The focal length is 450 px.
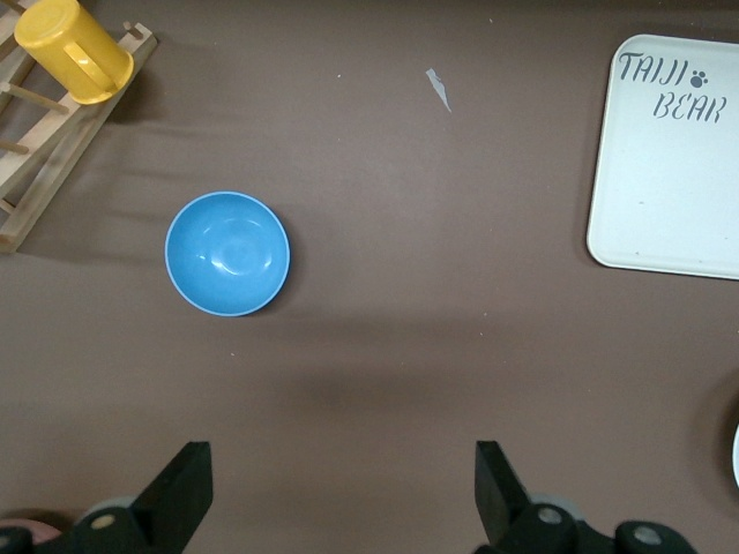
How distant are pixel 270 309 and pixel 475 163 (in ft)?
0.979

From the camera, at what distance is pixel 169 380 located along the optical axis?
547mm

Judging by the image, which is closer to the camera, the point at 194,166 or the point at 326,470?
the point at 194,166

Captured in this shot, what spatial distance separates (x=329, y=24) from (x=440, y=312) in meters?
0.357

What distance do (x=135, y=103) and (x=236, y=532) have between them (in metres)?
0.539

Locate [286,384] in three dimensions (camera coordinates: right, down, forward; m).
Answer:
(-0.106, 0.126, 0.548)

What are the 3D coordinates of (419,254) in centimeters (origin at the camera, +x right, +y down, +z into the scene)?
(5.5, -3.3, 53.3)

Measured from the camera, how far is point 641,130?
52.0 cm

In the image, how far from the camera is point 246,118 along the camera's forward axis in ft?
1.695

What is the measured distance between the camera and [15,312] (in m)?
0.538

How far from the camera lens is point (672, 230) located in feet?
1.740

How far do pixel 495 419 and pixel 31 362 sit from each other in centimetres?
57.6

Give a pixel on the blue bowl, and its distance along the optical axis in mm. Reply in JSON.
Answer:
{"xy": [225, 254], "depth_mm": 518}

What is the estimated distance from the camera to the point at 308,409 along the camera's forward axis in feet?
1.808

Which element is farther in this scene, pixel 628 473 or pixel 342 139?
pixel 628 473

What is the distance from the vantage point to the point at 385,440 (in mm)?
555

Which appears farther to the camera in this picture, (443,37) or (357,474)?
(357,474)

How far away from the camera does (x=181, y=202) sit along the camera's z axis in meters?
0.526
